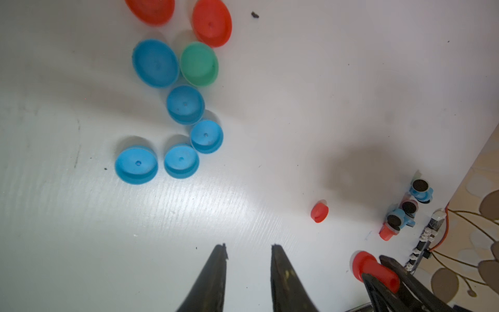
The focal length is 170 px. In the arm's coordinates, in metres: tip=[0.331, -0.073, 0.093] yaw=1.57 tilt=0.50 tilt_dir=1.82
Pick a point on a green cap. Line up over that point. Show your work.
Green cap: pixel (199, 63)
Spot straight below the gripper: (209, 186)
Offset right in the image ≈ -0.001 m
Offset up in the image ≈ 0.095 m
Image right, in the arm's axes = (cos(yaw), sin(yaw)) = (cos(1.57), sin(1.57)) = (0.001, 1.000)
Image up, in the arm's axes = (-sin(yaw), cos(yaw)) = (-1.000, 0.001)
Move = offset right · image right + offset up · image up = -0.001 · (0.001, 1.000) + 0.095 · (-1.000, 0.001) = (-0.095, -0.001) m
New position = tip + move = (0.331, -0.073) + (-0.095, -0.001) = (0.236, -0.074) m
Distance to move = √((-0.095)² + (-0.001)²) = 0.095 m
Lined up to begin with (within 0.02 m)? 0.095 ≥ 0.02, so no
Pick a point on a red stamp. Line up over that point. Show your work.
Red stamp: pixel (375, 272)
Spot straight below the gripper: (209, 186)
Offset right in the image ≈ 0.130 m
Offset up in the image ≈ -0.078 m
Image right, in the arm's axes = (cos(yaw), sin(yaw)) = (cos(1.57), sin(1.57)) = (0.001, 1.000)
Image up, in the arm's axes = (-sin(yaw), cos(yaw)) = (-1.000, 0.001)
Move = offset right · image right + offset up · image up = 0.130 · (0.001, 1.000) + (-0.078) · (-1.000, 0.001) = (0.078, 0.130) m
New position = tip + move = (0.331, -0.073) + (0.078, 0.130) = (0.409, 0.057) m
Distance to move = √(0.078² + 0.130²) = 0.152 m
Lined up to begin with (within 0.02 m)? 0.152 ≥ 0.02, so no
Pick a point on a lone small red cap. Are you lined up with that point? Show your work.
Lone small red cap: pixel (319, 213)
Spot straight below the gripper: (209, 186)
Offset right in the image ≈ 0.146 m
Offset up in the image ≈ -0.076 m
Image right, in the arm's axes = (cos(yaw), sin(yaw)) = (cos(1.57), sin(1.57)) = (0.001, 1.000)
Image up, in the arm's axes = (-sin(yaw), cos(yaw)) = (-1.000, 0.001)
Move = offset right · image right + offset up · image up = 0.146 · (0.001, 1.000) + (-0.076) · (-1.000, 0.001) = (0.076, 0.146) m
New position = tip + move = (0.331, -0.073) + (0.076, 0.146) = (0.407, 0.073) m
Distance to move = √(0.076² + 0.146²) = 0.165 m
Lined up (within 0.02 m)? 0.165 ≥ 0.02, so no
